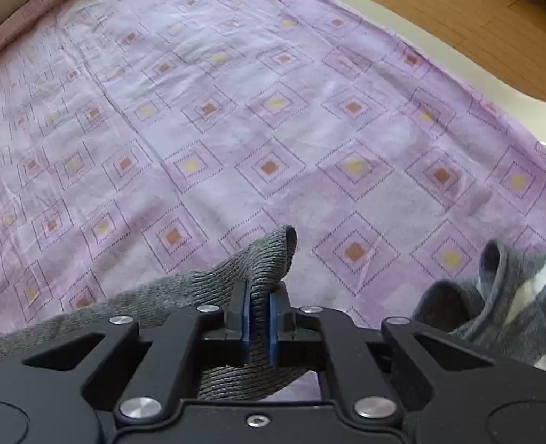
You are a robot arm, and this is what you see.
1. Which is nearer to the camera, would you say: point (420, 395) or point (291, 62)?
point (420, 395)
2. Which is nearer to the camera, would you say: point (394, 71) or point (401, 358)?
point (401, 358)
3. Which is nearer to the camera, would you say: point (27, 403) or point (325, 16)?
point (27, 403)
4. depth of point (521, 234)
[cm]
~21.3 centimetres
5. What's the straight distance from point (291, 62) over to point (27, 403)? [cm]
~31.8 centimetres
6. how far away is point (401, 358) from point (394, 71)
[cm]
~27.1 centimetres
